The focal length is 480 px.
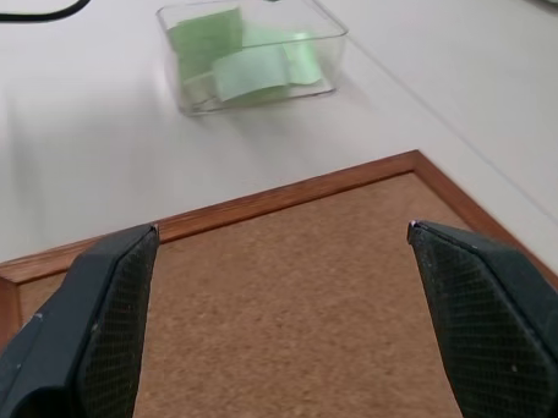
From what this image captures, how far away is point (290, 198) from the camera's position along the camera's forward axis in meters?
0.31

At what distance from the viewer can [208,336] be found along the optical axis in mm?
233

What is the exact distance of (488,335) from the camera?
0.244 feet

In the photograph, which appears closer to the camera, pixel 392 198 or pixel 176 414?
pixel 176 414

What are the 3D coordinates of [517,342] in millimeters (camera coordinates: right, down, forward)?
(32, 18, 67)

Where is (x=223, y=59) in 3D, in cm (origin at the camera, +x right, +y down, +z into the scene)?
(-4.6, -12.4, 38.9)

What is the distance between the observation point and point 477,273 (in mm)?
77

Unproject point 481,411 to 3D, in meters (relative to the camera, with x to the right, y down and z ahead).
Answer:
(0.031, 0.032, 0.078)

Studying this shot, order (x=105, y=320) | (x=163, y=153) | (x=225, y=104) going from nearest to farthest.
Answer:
(x=105, y=320) < (x=163, y=153) < (x=225, y=104)

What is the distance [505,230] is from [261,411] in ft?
0.61

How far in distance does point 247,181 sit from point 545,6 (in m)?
0.51

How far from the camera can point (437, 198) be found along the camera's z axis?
320mm

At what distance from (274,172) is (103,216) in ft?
0.40

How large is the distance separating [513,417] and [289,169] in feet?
0.93

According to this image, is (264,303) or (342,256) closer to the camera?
(264,303)

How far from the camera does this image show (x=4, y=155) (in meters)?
0.33

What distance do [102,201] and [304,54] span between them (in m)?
0.22

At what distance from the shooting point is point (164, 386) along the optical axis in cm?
21.3

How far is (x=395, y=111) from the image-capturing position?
16.13 inches

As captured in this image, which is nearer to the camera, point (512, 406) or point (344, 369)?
point (512, 406)

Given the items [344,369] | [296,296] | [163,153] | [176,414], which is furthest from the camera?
[163,153]

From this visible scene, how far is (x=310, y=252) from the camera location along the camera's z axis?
10.93 inches

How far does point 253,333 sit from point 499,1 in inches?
22.65
